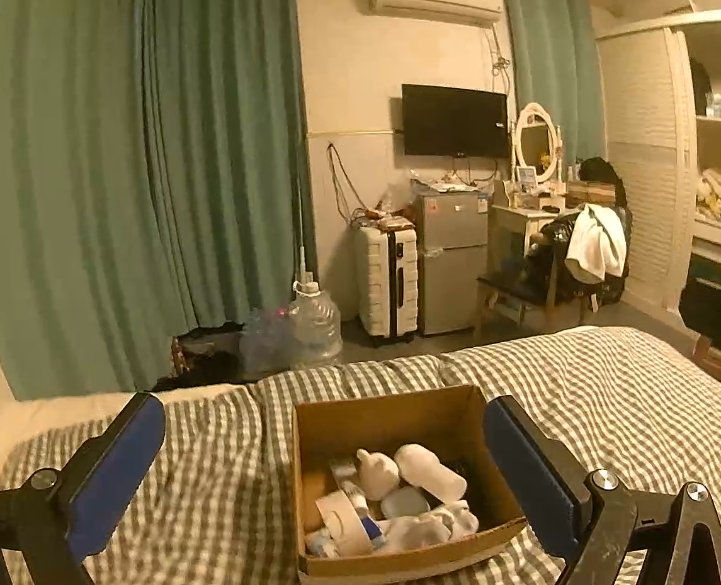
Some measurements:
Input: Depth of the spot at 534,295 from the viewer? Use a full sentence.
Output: The camera is separated from the spot at 534,295 by 1.62 meters.
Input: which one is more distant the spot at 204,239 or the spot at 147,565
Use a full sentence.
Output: Comparing the spot at 147,565 and the spot at 204,239, the more distant object is the spot at 204,239.
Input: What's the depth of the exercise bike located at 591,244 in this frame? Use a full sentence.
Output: This image doesn't seem to have an exercise bike in it.
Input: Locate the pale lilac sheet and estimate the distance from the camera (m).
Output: There isn't a pale lilac sheet in this view.
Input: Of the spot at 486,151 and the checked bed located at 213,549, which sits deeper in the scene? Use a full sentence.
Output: Looking at the spot at 486,151 and the checked bed located at 213,549, the one further back is the spot at 486,151.
